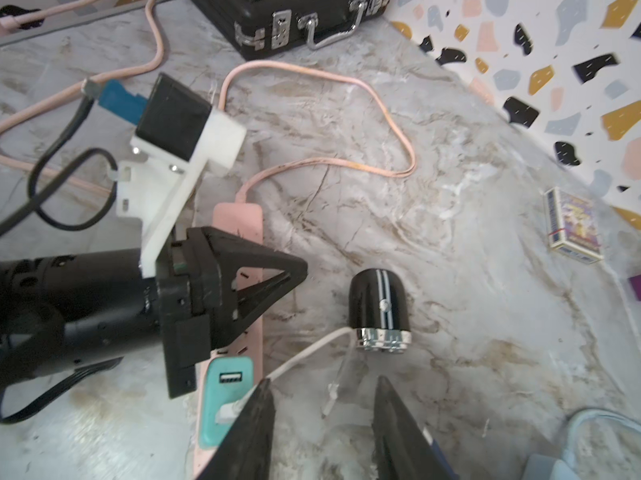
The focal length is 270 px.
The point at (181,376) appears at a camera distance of 0.141 m.
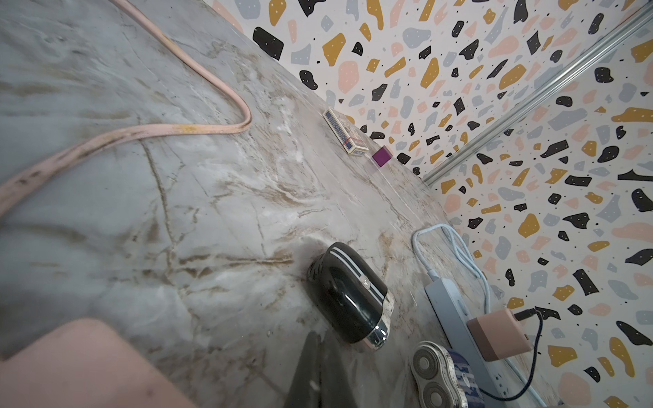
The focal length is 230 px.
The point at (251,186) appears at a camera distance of 0.170 m.
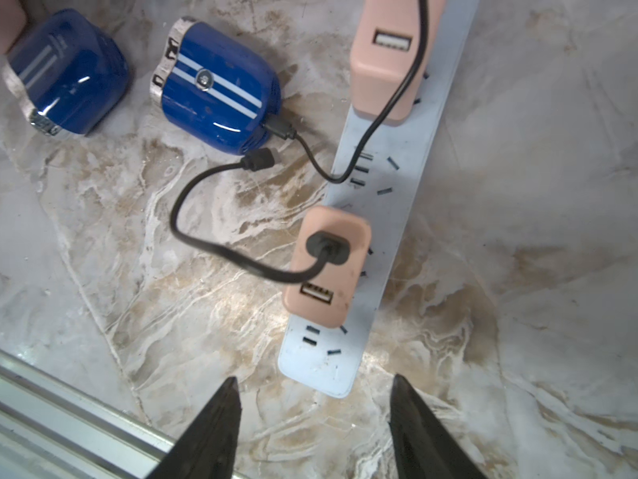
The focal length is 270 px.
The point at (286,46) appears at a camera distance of 0.166 m.
